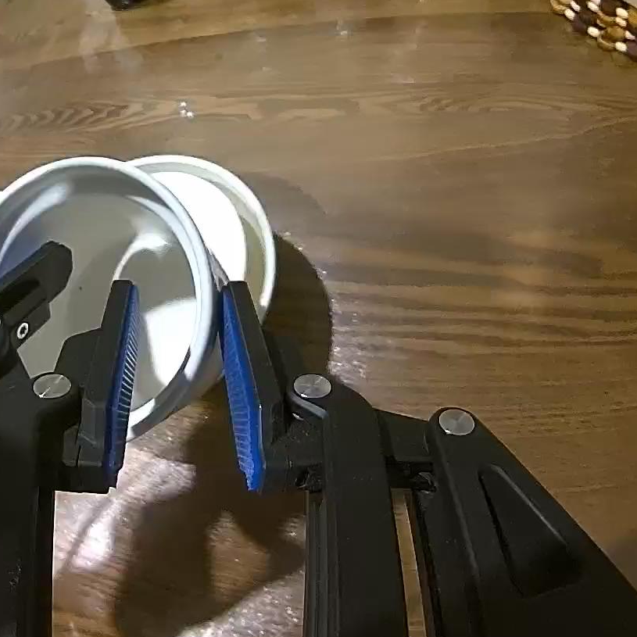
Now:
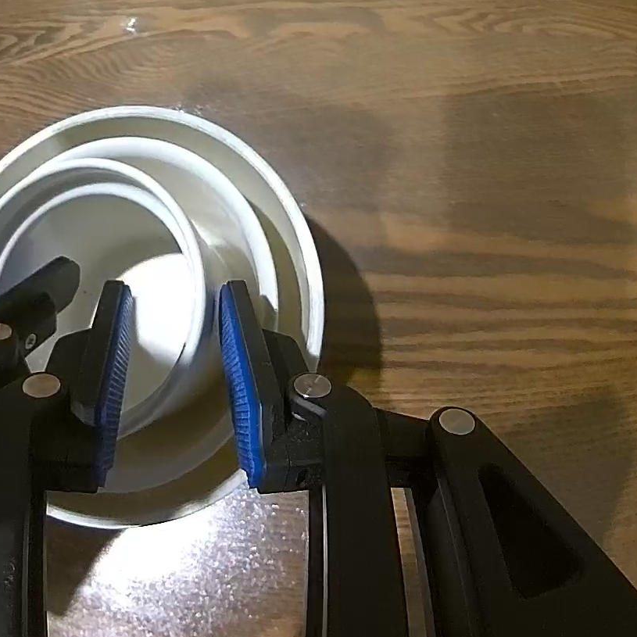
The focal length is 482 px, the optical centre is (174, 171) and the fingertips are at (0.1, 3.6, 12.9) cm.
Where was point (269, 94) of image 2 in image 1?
[270, 159]
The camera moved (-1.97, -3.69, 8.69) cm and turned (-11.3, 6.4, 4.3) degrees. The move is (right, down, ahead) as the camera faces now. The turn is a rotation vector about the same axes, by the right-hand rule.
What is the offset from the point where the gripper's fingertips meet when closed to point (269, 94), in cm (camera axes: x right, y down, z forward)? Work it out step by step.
Same point in image 1: (270, 159)
Lens distortion: small
Corrected for the turn = (270, 159) rotated by (11.3, -6.4, -4.3) degrees = (212, 58)
Shift in x = 212 - 269 = -57 px
Pixels from centre = 212 - 174 = 38 px
Depth = (focal length × move right - pixels from centre × move ahead) / shift = (482 × (-1.97) - 38 × 8.69) / (-57) = (-949.54 - 330.22) / (-57) = -1279.76 / (-57) = 22.5 cm
Right of the camera = (x - centre x) × depth / focal length = (269 - 174) × 22.5 / 482 = 4.4 cm
Down from the camera = (y - centre y) × depth / focal length = (94 - 171) × 22.5 / 482 = -3.6 cm
From the fingertips = (right, down, depth) - fingertips = (4.4, -3.6, 22.5) - (0.1, 3.6, 12.9) = (4.3, -7.2, 9.6) cm
Would the fingertips close on that exact spot? no
